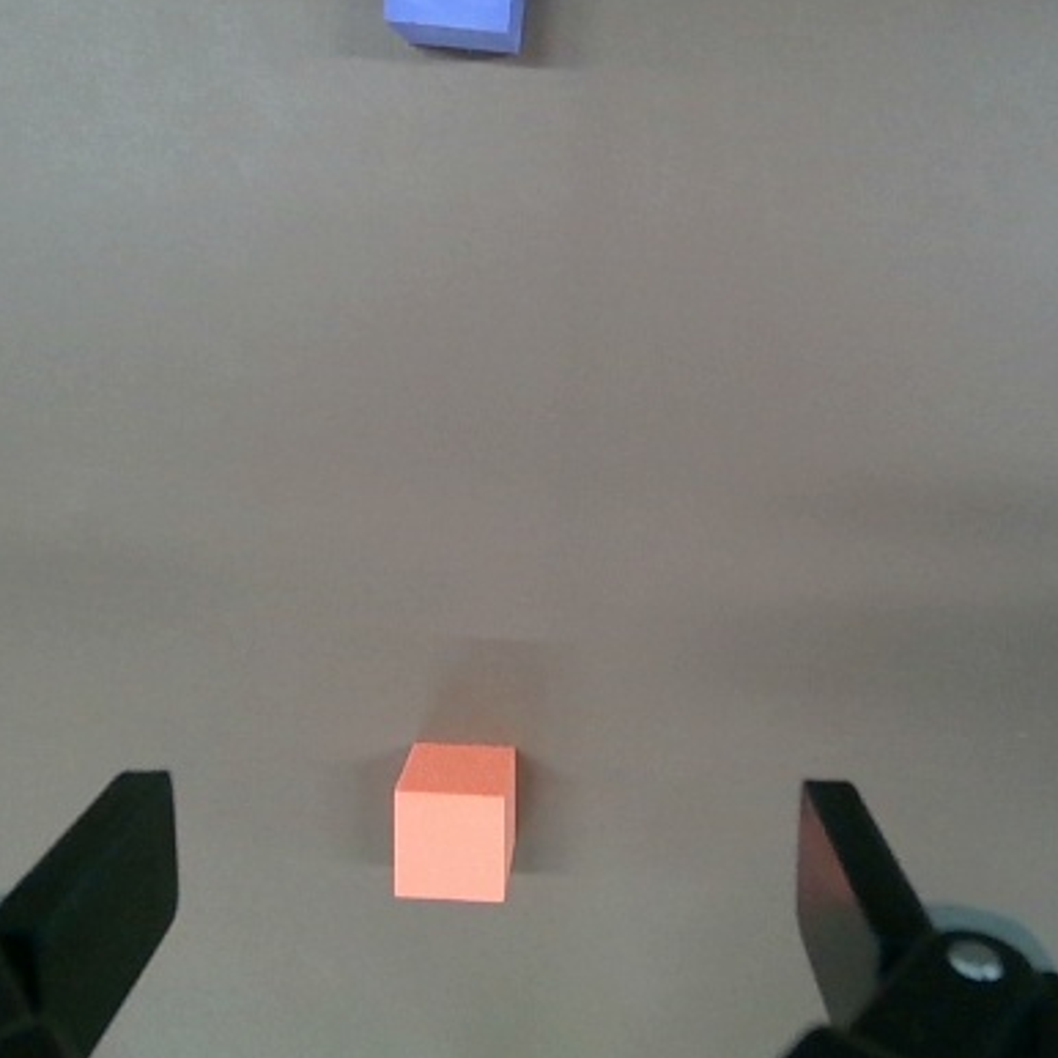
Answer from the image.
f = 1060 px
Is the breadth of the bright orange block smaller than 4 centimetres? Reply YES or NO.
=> NO.
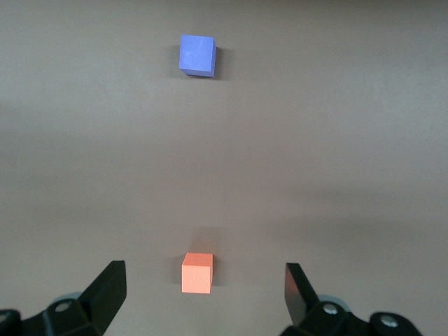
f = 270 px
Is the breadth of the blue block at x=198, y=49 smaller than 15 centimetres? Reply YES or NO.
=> YES.
